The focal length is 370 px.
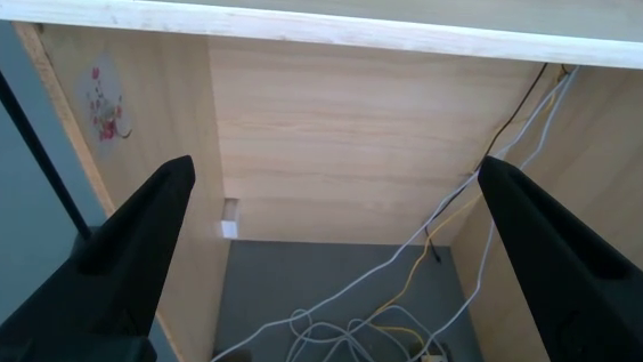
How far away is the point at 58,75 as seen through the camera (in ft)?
0.903

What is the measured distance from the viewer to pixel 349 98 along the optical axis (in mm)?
837

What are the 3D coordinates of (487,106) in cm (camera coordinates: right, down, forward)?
(38.1, -16.8, 87.4)

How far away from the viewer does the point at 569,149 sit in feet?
2.577

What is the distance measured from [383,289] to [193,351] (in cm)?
59.2

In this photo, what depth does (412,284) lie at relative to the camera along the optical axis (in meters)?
1.161

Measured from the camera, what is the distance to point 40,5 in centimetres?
22.5

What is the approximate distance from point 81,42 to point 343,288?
3.204ft

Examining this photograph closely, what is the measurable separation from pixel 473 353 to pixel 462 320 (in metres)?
0.092

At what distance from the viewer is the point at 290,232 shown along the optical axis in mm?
1188

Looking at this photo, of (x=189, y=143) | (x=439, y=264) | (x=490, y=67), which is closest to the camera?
(x=189, y=143)

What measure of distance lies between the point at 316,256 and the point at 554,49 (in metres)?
1.006

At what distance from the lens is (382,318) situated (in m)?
1.089

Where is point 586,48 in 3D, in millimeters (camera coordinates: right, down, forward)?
(177, -88, 255)

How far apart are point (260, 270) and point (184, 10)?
3.263 ft

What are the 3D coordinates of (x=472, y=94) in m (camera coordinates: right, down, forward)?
(0.336, -0.191, 0.847)

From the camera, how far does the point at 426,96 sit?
846 mm

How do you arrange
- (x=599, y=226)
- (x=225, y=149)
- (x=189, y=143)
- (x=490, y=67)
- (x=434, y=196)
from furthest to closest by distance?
(x=434, y=196) → (x=225, y=149) → (x=490, y=67) → (x=599, y=226) → (x=189, y=143)

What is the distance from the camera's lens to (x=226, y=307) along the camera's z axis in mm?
1061

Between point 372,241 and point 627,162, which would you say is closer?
point 627,162

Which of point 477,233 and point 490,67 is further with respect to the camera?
point 477,233

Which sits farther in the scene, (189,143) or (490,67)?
(490,67)

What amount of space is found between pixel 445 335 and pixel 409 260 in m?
0.237
